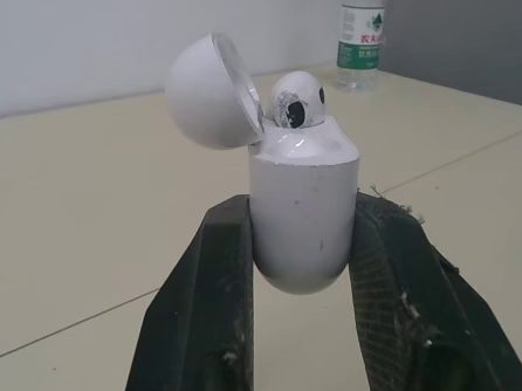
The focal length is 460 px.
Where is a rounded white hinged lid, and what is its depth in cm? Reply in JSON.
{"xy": [213, 100], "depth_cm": 7.5}
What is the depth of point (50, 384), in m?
0.215
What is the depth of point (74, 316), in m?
0.259
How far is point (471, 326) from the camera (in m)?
0.063
